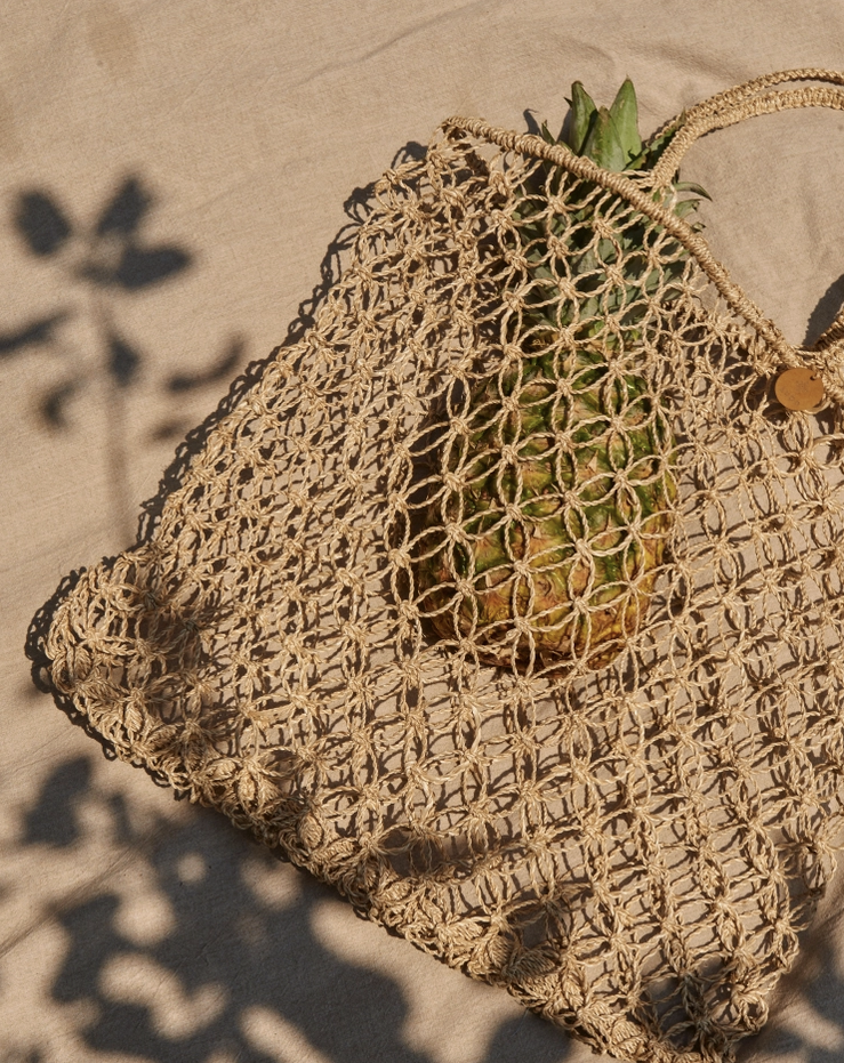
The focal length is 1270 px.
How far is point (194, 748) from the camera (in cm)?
63.5
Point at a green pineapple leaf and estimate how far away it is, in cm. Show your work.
Pixel: (627, 121)
Edges: (625, 80), (625, 168)
Apparent span = 168 - 80 = 88 px
Actual span ≈ 4.4 cm
Distance from the camera = focal length * actual span / apparent span = 1270 * 4.4 / 88 = 63.5 cm
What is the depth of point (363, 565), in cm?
63.6
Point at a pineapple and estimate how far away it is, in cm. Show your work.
Pixel: (561, 435)
Edges: (520, 668), (625, 83)
Apparent span = sqrt((625 - 520)^2 + (668 - 83)^2) = 594 px
Actual span ≈ 28.9 cm
Distance from the camera = focal length * actual span / apparent span = 1270 * 28.9 / 594 = 61.8 cm
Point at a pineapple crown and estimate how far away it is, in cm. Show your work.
Pixel: (617, 137)
Edges: (567, 102), (708, 195)
Apparent span = sqrt((708 - 567)^2 + (195 - 102)^2) = 169 px
Actual span ≈ 8.5 cm
Distance from the camera = focal length * actual span / apparent span = 1270 * 8.5 / 169 = 63.9 cm
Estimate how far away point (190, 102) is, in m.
0.735
